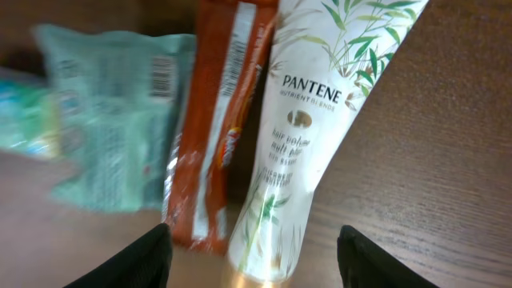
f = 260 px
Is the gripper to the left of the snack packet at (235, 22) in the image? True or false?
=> False.
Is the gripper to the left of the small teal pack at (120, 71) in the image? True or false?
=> False.
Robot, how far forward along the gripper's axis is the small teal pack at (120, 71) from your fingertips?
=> Approx. 7.2 cm.
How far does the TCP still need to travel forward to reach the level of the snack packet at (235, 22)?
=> Approx. 8.7 cm.
